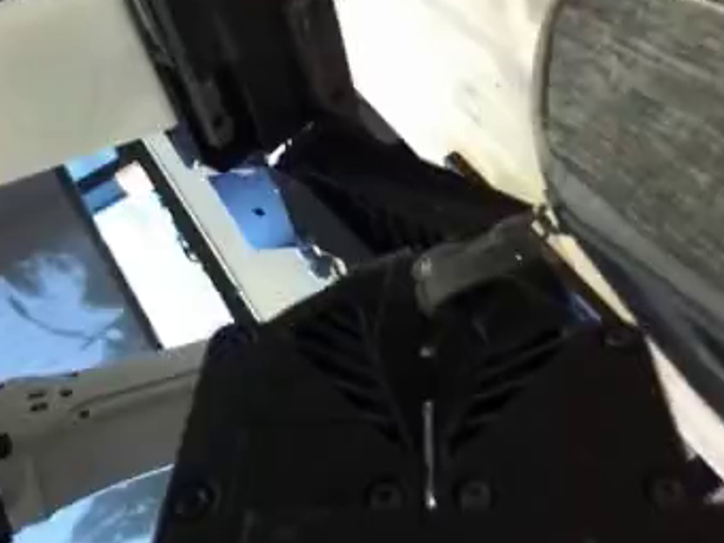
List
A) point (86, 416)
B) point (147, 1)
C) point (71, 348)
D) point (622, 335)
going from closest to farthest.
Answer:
point (622, 335)
point (147, 1)
point (86, 416)
point (71, 348)

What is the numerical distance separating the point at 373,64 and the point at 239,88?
34.5 cm

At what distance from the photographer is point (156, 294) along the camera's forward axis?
114.03 inches

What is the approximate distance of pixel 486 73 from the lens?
16.81 inches

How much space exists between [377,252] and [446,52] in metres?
0.218

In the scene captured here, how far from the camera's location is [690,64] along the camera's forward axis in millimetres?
158

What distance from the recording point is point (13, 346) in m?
3.125

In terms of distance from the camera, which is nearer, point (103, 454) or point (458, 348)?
point (458, 348)

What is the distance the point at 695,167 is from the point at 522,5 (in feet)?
0.722

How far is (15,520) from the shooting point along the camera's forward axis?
396 mm

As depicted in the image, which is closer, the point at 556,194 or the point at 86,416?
the point at 556,194

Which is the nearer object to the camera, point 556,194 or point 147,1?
point 556,194

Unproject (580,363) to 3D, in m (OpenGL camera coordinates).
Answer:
(0.038, -0.016, -0.135)

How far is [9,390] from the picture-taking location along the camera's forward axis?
16.36 inches

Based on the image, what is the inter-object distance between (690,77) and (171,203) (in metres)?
2.690

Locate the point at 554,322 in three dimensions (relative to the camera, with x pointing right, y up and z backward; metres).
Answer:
(0.037, -0.010, -0.148)

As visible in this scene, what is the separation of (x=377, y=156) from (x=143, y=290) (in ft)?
9.060

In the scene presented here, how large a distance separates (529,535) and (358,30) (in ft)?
1.746

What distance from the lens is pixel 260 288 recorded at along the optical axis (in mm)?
2584

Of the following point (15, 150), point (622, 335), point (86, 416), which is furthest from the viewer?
point (86, 416)

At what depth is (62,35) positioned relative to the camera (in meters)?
0.253

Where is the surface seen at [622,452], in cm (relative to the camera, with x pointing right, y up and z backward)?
(3.9, -2.7, -11.6)

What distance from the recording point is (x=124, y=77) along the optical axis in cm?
26.8
